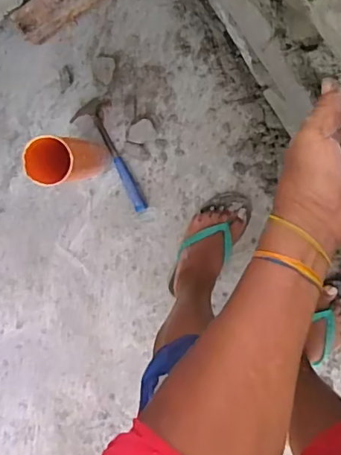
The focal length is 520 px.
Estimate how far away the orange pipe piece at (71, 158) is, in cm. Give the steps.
Edge pixels: (22, 160), (109, 160)
Physical size across the line of sight ≈ 16.6 cm
Apparent size = 109 − 22 = 87 px
Depth = focal length × physical size ÷ apparent size = 520 × 16.6 ÷ 87 = 99.2 cm
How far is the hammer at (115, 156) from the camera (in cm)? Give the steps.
Edge pixels: (77, 110), (148, 207)
Physical size across the line of sight ≈ 26.2 cm
Apparent size = √((148 − 77)² + (207 − 110)²) = 120 px
Depth = focal length × physical size ÷ apparent size = 520 × 26.2 ÷ 120 = 113.5 cm
